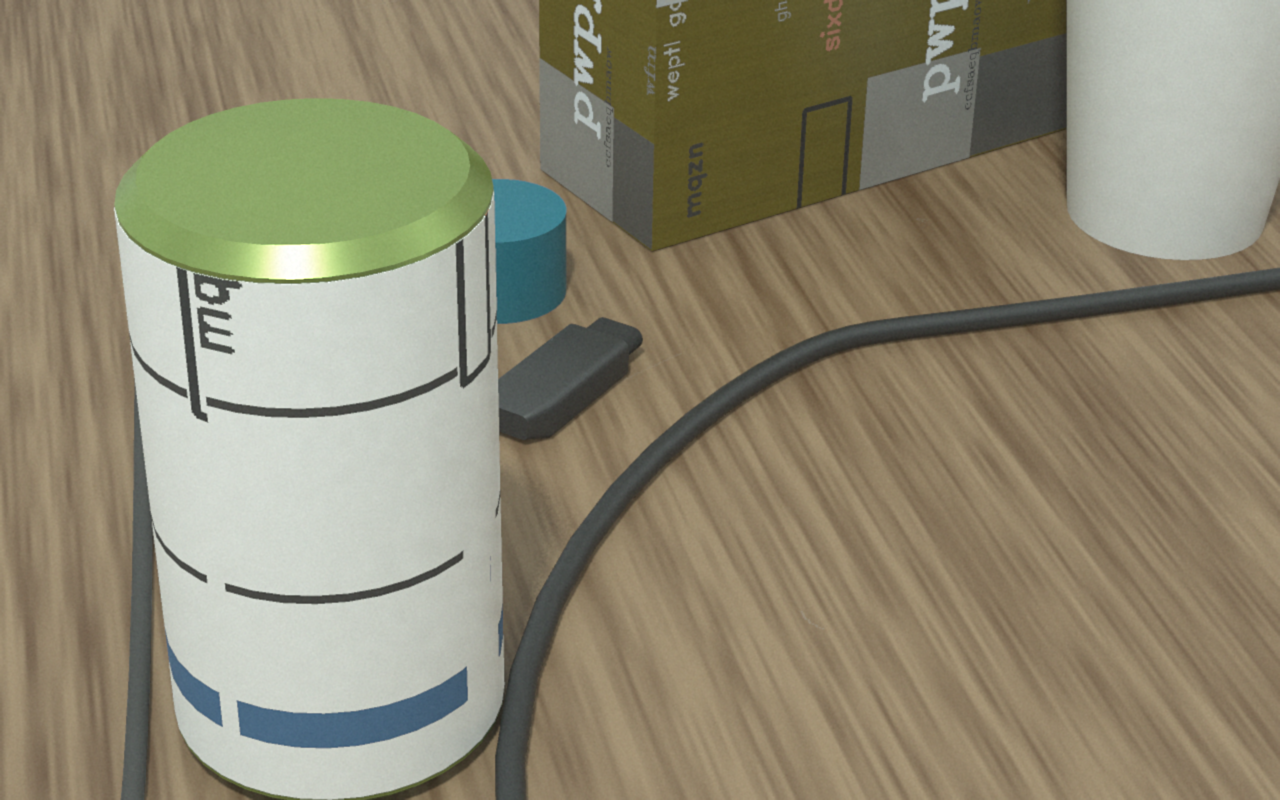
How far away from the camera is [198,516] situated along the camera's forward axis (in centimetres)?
40.3

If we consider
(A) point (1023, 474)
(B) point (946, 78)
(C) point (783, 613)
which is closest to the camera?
(C) point (783, 613)

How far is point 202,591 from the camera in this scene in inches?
16.25

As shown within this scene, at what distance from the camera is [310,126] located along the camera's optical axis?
411 millimetres

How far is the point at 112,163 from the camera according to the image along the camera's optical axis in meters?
0.67

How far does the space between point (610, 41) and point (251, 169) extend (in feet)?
0.77

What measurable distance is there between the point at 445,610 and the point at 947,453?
16.9cm

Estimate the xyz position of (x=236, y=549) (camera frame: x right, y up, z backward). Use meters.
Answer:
(-0.072, -0.027, -0.403)

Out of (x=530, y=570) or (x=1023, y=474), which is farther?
(x=1023, y=474)

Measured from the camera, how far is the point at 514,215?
1.948ft

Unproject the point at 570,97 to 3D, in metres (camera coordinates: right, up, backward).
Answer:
(-0.020, 0.086, -0.642)

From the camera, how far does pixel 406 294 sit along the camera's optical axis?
0.38 m

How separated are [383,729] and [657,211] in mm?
234

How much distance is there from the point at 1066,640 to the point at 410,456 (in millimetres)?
163

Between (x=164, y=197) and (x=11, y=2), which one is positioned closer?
(x=164, y=197)

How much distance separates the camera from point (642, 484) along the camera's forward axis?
0.53m

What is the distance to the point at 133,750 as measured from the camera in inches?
17.43
